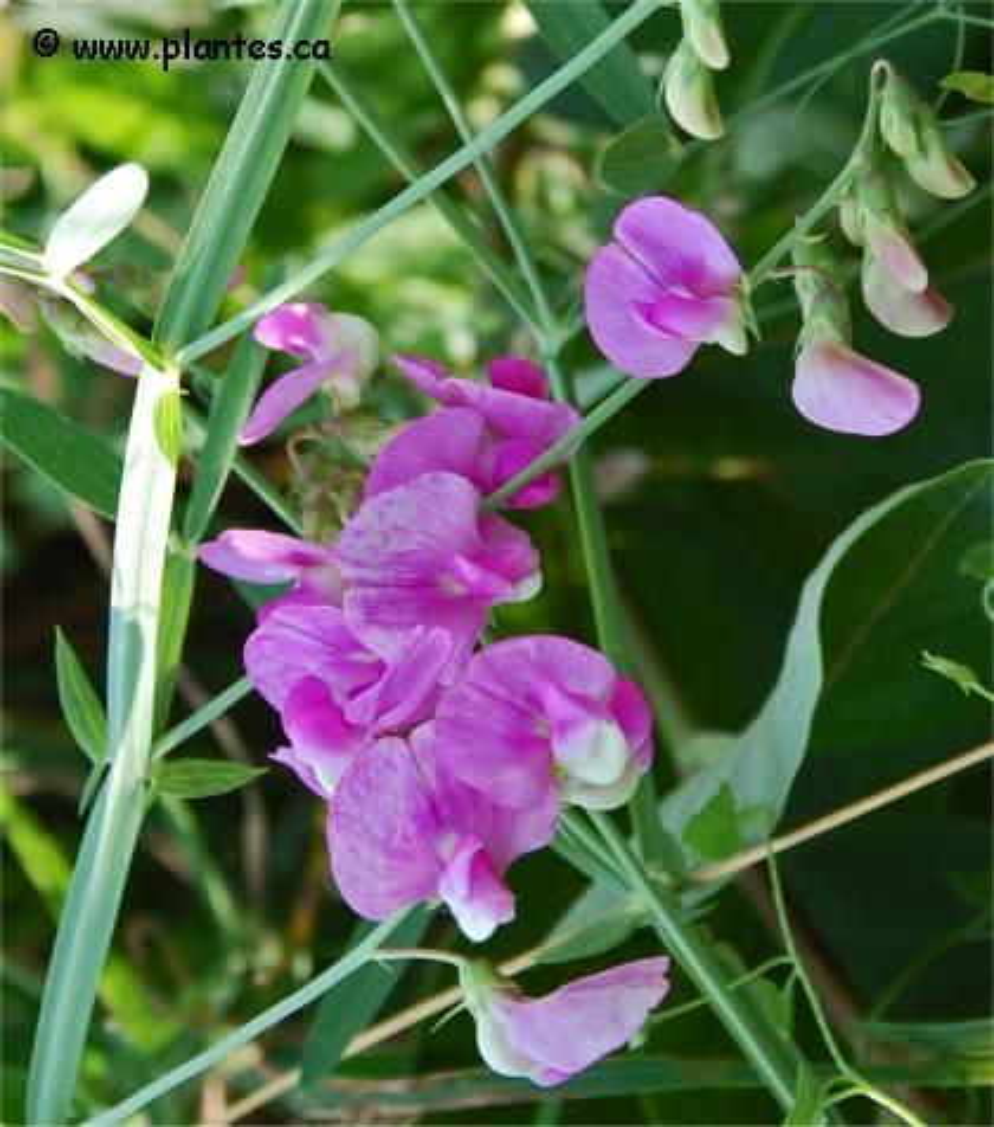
- distance between the pink pea flower at pixel (x=427, y=836) and the green stem at pixel (x=711, y=976): 45 mm.
- the pink pea flower at pixel (x=427, y=836) - width: 19 mm.
- the flower cluster at pixel (x=429, y=683) vs the green leaf at pixel (x=356, y=1002) closest: The flower cluster.
